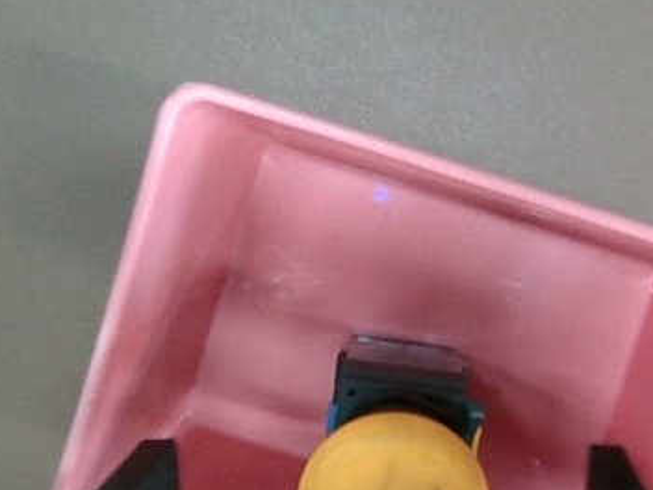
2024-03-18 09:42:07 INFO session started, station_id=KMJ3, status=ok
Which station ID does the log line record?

KMJ3

Need to know the nearer one: the box at 449,257 or point 167,156.

point 167,156

Depth of point 347,477 from the viewer, in mm?

149

Depth reading at point 76,192, in mm?

231

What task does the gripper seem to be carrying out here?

picking up a part

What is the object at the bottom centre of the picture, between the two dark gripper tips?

a round yellow button on a dark block

Between point 399,472 and point 518,323, which is nearer the lens?

point 399,472

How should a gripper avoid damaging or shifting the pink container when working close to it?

Move slowly and keep the fingers from hitting its walls or floor.

